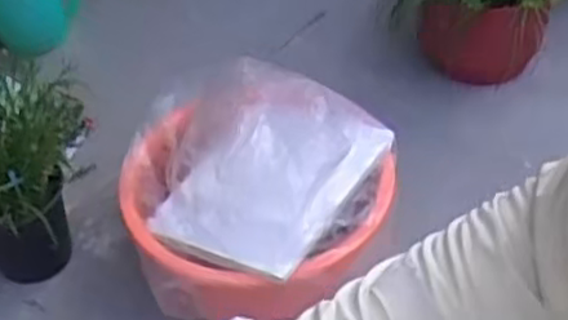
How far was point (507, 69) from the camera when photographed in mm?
2446

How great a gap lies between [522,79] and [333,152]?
3.647 feet

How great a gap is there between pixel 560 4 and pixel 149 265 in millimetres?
1381

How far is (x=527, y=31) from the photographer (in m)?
2.40

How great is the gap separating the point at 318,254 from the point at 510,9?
42.11 inches

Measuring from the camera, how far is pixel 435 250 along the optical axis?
0.39 metres

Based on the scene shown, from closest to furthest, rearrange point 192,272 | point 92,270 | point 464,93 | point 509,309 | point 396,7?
point 509,309 < point 192,272 < point 92,270 < point 464,93 < point 396,7

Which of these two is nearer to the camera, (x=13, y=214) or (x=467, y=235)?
(x=467, y=235)

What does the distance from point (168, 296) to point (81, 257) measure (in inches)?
16.81

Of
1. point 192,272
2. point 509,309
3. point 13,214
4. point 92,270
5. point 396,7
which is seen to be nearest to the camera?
point 509,309

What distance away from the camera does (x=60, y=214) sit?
1797 mm

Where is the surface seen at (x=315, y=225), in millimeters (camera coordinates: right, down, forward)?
(57, 117, 1588)

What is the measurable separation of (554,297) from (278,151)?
129.0cm

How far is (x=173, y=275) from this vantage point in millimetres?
1602

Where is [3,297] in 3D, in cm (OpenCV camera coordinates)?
(-58.9, 28.8, 183.3)

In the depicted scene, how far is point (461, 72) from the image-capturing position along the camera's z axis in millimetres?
2354

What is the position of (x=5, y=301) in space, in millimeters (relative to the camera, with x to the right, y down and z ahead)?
(-582, 296, 1828)

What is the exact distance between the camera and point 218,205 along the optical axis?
1.67m

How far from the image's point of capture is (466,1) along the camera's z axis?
7.353 feet

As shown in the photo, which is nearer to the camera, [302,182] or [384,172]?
[302,182]

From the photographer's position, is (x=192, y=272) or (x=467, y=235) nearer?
(x=467, y=235)

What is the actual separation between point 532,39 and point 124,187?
1259 mm

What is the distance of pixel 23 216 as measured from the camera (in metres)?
1.75
